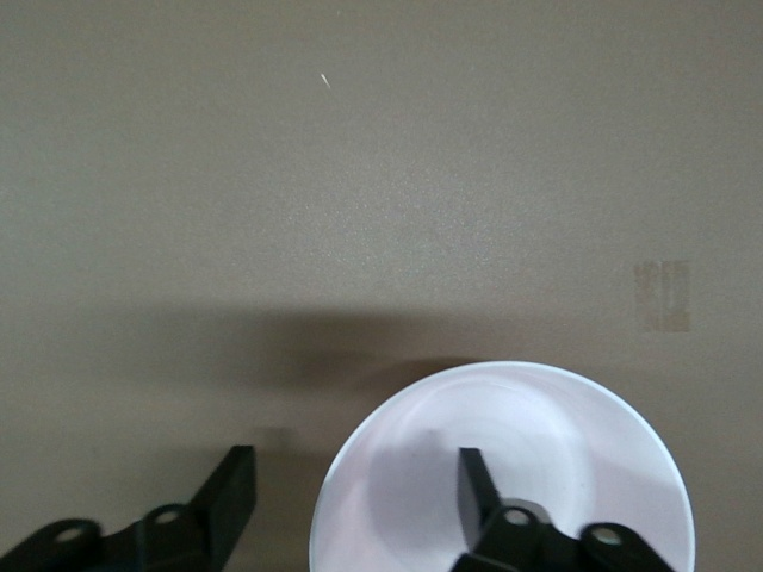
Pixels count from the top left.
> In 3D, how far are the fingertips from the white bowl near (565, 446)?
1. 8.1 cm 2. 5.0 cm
1.
